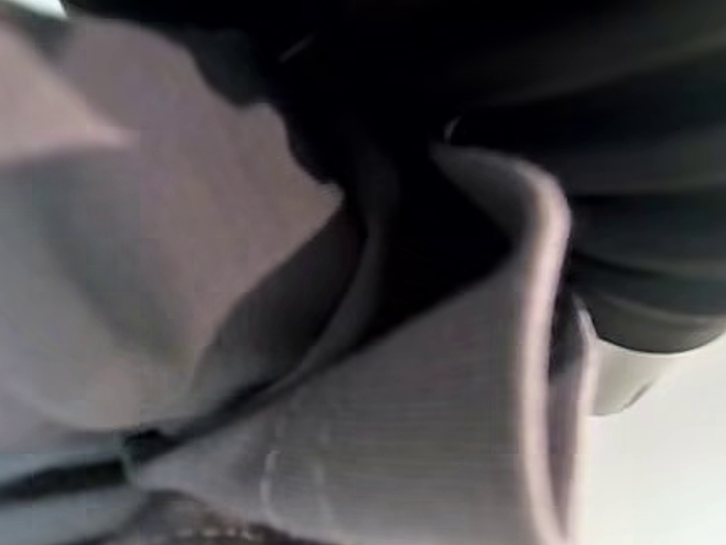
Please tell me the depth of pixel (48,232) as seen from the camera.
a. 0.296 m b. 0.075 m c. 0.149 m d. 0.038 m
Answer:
b
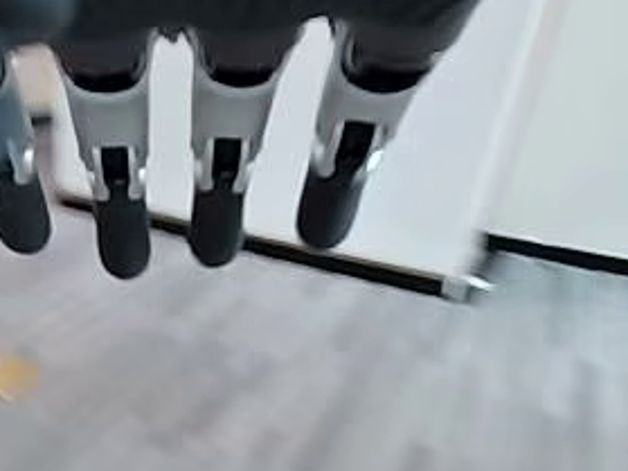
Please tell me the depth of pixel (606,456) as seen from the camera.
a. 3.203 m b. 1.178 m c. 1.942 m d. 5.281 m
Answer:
b
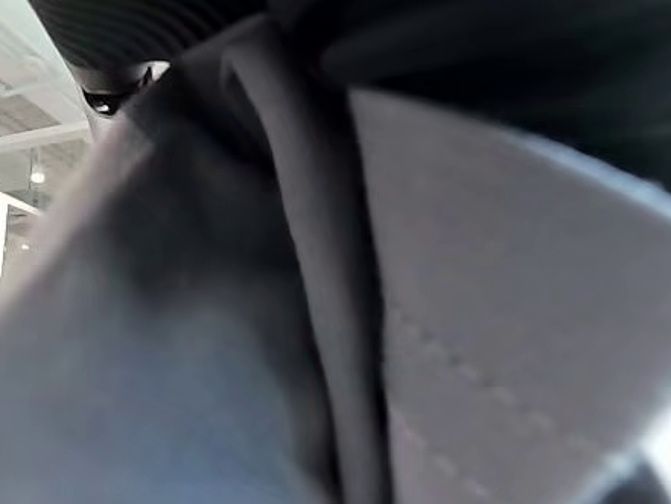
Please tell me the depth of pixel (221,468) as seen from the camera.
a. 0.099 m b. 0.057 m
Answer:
b
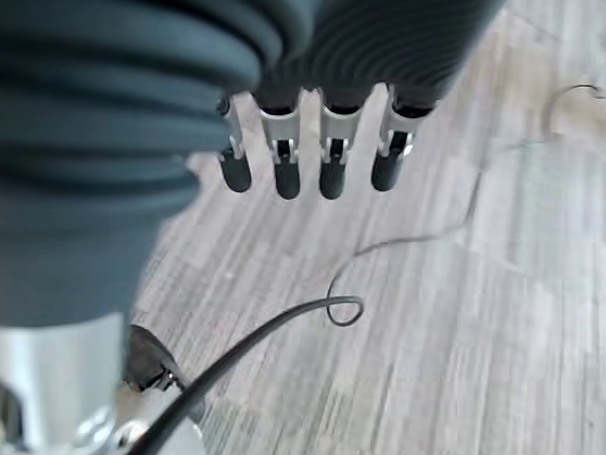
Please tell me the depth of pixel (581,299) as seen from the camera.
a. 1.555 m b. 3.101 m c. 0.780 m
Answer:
c
